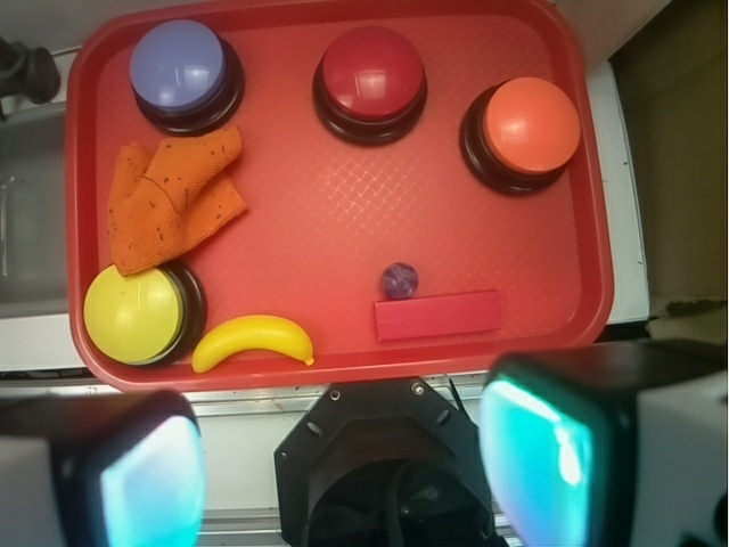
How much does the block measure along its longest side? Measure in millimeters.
94
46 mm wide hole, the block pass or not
yes
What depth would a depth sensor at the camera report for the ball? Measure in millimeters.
268
